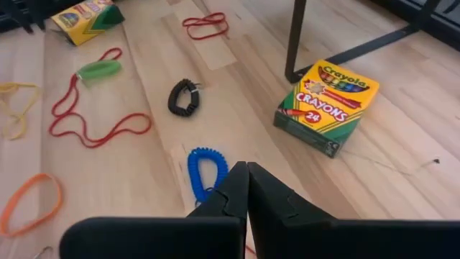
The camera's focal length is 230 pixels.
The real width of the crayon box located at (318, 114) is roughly 7.2 cm.
